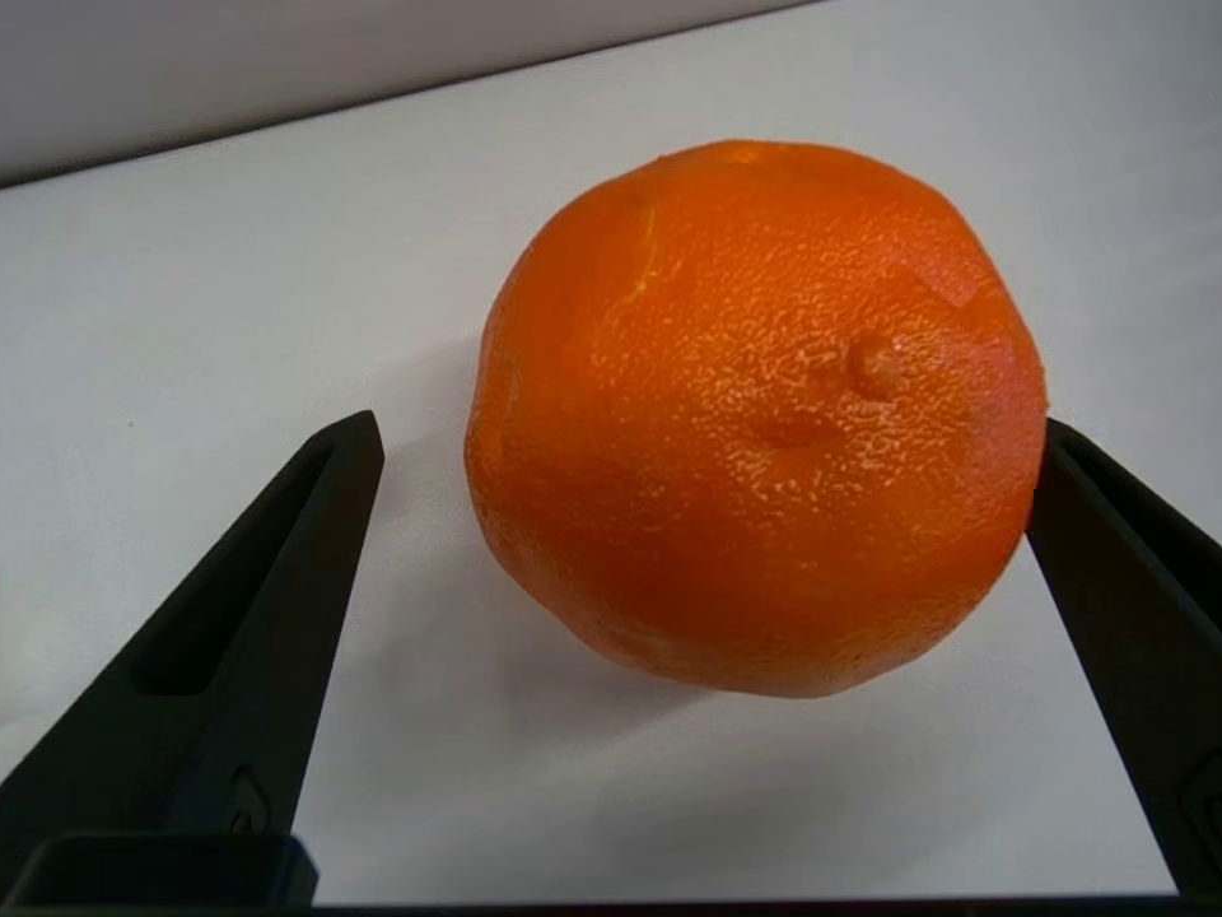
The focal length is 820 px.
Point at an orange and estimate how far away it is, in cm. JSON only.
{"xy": [759, 418], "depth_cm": 7.8}
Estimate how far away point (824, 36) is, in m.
0.186
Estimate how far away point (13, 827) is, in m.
0.060
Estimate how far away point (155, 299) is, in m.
0.147
